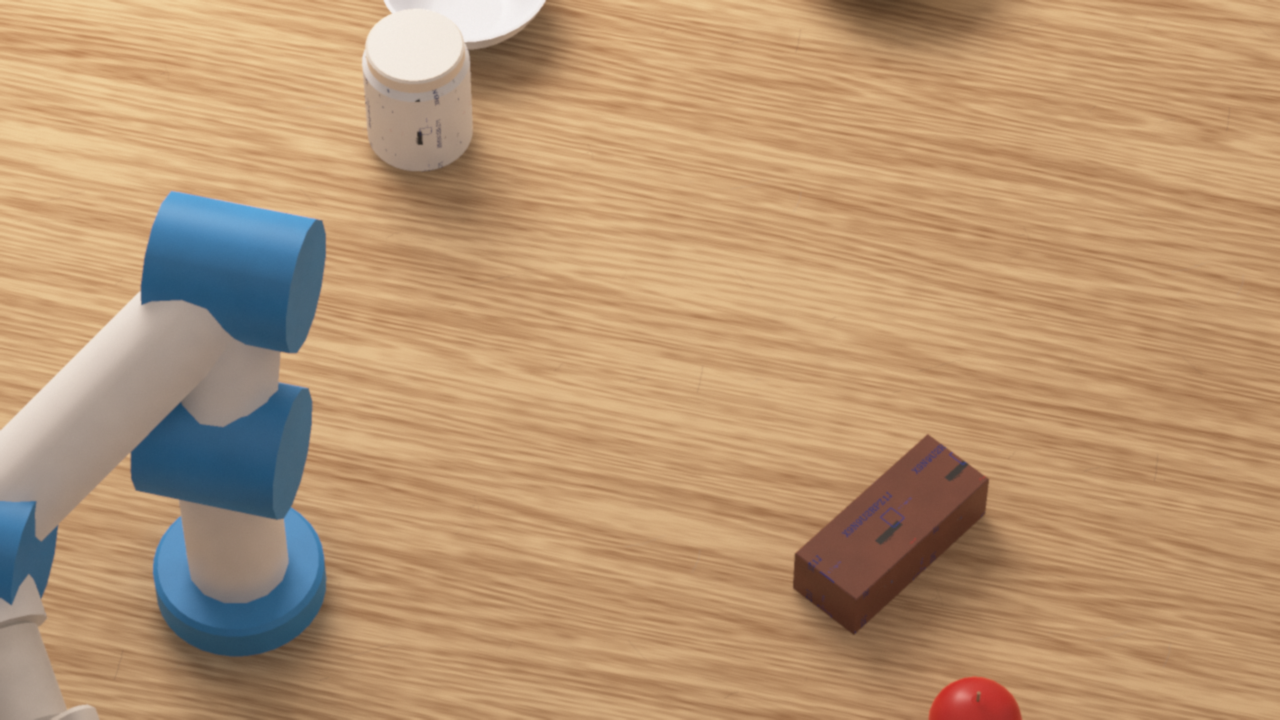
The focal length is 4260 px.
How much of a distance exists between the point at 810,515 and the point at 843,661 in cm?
13.4

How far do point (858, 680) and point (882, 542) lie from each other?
10.5cm

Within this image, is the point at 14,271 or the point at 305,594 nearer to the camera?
the point at 305,594

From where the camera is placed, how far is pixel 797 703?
124.19 inches

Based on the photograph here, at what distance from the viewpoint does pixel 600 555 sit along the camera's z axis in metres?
3.23

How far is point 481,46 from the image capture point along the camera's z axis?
11.489ft

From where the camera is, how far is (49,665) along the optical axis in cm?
297.2

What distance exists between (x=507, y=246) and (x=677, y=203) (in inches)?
5.65

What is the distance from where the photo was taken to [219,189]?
344.8cm

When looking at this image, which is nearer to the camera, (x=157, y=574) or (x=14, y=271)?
(x=157, y=574)

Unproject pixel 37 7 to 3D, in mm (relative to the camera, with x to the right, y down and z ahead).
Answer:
(-504, -295, 3565)

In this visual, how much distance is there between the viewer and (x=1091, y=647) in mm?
3185

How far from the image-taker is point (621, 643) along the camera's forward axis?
3186 millimetres

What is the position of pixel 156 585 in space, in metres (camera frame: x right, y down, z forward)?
(-0.361, 0.168, 3.178)

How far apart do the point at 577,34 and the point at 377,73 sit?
23.4cm

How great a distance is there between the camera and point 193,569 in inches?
124.34

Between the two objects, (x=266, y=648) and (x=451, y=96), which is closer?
(x=266, y=648)

